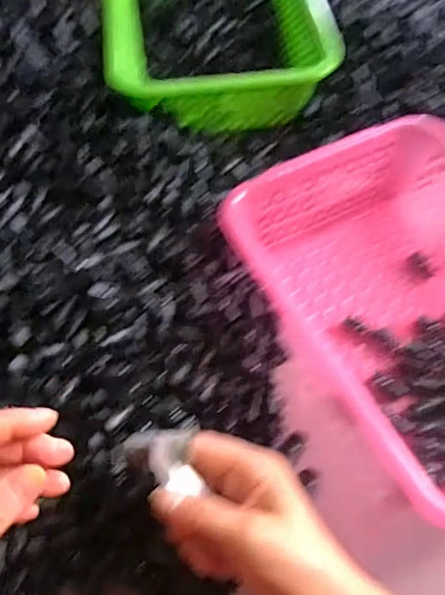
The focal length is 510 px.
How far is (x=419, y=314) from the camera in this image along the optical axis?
0.454 m

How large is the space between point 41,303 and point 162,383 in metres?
0.112

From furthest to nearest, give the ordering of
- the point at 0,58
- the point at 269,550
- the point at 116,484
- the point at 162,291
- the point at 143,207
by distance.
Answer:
the point at 0,58 → the point at 143,207 → the point at 162,291 → the point at 116,484 → the point at 269,550

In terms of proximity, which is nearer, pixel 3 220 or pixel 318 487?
pixel 318 487

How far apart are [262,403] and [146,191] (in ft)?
0.719

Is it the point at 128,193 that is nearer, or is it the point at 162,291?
the point at 162,291

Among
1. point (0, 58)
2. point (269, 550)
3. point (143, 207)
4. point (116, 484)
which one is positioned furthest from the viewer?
point (0, 58)

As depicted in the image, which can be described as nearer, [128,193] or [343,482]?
[343,482]

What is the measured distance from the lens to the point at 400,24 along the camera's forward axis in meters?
0.588

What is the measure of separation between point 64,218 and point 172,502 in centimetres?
28.4

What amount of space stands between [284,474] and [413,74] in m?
0.447

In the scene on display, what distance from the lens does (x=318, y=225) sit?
1.651ft

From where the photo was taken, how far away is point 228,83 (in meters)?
0.547

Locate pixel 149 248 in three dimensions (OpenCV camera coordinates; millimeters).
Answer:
(-62, -40, 438)

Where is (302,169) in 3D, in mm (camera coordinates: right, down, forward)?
(69, -109, 457)

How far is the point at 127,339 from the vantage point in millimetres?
391

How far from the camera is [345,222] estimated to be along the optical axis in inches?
20.16

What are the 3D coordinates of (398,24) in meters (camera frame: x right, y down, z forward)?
(0.189, -0.291, 0.587)

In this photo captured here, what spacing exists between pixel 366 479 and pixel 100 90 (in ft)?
1.435

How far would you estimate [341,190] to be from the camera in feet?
1.607

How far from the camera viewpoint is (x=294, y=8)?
613 millimetres

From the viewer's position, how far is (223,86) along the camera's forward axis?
1.795ft

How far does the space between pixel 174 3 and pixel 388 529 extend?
63.3 centimetres
